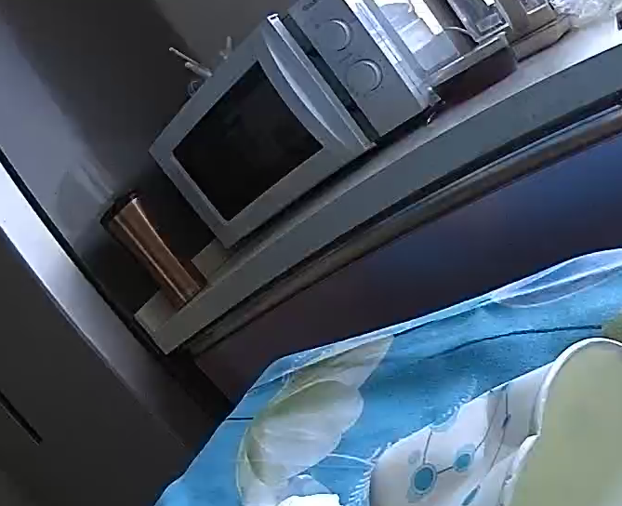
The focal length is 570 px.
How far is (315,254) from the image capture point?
69.6 cm

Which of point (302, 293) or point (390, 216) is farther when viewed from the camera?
point (302, 293)

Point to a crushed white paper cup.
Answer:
(565,463)

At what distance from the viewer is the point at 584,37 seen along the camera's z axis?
2.067ft

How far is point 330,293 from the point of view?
0.705 metres

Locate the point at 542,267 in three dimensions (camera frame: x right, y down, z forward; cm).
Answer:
(23.6, 1.0, 55.7)

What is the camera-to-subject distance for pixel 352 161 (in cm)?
86.0

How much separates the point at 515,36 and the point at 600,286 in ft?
2.331

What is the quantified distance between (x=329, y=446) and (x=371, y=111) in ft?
1.840

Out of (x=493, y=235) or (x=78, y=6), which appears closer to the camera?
(x=493, y=235)

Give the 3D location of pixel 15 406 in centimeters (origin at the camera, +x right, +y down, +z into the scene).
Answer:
(-67.3, 27.7, 111.8)

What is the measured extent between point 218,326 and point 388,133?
0.366 metres

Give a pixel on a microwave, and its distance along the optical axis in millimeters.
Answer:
[288, 121], 829 millimeters

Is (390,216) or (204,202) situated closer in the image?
(390,216)

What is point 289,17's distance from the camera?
778 mm

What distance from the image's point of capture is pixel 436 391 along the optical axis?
0.961 ft

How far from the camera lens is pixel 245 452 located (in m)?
0.421

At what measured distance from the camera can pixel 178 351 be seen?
0.939 metres

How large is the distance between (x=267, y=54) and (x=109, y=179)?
1.304 feet
